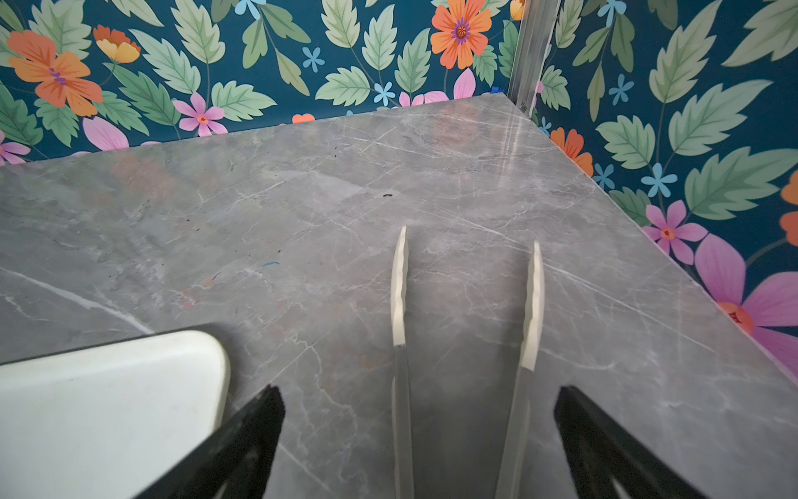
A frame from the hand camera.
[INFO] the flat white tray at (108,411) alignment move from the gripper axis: 173 mm left; 64 mm down
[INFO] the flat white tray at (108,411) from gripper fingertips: 189 mm
